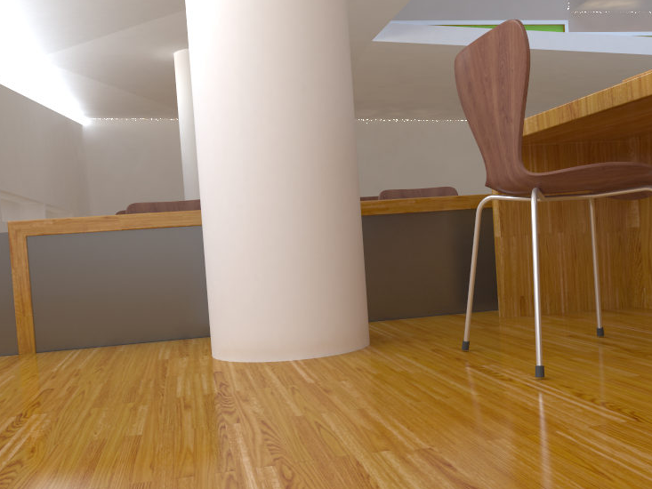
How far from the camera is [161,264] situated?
2.55 metres

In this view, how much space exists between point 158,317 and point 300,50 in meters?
1.04

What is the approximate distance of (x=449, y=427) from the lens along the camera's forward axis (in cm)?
118

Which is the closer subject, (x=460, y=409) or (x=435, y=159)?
(x=460, y=409)

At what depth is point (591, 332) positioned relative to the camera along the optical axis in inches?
80.0

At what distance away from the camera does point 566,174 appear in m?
1.53

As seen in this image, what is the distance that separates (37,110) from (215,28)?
7.41m

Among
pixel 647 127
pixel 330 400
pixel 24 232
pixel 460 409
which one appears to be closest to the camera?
pixel 460 409

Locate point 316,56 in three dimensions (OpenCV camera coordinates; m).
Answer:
(-0.02, -0.47, 1.97)

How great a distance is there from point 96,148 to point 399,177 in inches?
201

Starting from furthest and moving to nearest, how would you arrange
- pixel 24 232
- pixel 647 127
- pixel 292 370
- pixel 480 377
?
pixel 24 232
pixel 647 127
pixel 292 370
pixel 480 377

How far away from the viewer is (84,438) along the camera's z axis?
4.23 feet

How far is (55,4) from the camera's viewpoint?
281 inches

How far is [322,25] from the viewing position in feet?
6.53

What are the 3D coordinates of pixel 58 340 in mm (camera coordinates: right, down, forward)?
(-831, 301, 2498)

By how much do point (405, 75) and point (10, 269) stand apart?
8943 millimetres

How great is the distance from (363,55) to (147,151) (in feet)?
15.9

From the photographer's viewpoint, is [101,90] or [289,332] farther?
[101,90]

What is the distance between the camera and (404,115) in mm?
13543

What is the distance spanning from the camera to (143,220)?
2537 millimetres

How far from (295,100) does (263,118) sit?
0.09m

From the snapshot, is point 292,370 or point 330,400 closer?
point 330,400

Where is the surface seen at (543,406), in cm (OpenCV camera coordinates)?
(35, 26, 126)
